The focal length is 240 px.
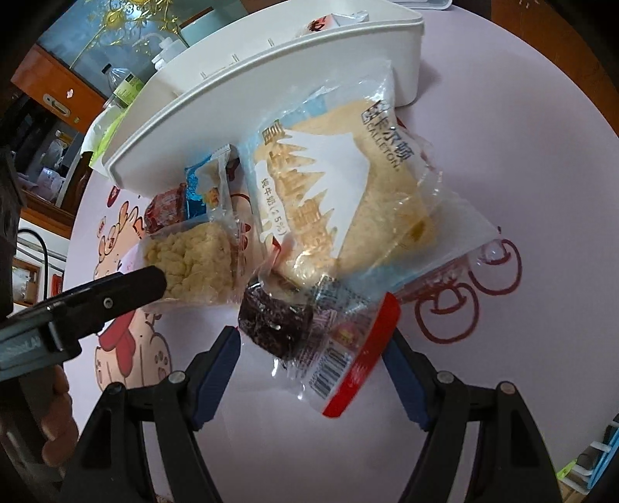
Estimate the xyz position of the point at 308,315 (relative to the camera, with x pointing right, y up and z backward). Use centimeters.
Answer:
(-0.1, -2.4, -11.3)

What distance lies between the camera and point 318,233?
0.12 metres

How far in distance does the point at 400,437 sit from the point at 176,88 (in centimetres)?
50.5

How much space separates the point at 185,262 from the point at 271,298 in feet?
0.25

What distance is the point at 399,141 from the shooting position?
91 mm

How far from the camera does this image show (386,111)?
0.299ft

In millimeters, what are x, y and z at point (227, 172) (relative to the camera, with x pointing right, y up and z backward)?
(-76, 87, -197)

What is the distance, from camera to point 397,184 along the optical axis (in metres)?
0.10

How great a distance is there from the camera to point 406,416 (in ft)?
0.35

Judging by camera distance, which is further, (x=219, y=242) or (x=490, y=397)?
(x=219, y=242)

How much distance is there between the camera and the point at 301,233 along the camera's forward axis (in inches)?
4.94

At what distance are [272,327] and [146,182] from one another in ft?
0.64

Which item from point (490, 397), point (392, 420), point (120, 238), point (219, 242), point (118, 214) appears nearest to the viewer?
point (490, 397)

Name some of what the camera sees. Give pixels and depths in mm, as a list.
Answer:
- dark brownie packet (294, 329): 115 mm

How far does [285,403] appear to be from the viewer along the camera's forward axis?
0.429 ft

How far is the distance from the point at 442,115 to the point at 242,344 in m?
0.24

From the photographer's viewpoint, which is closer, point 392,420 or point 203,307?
point 392,420

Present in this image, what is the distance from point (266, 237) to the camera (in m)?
0.13
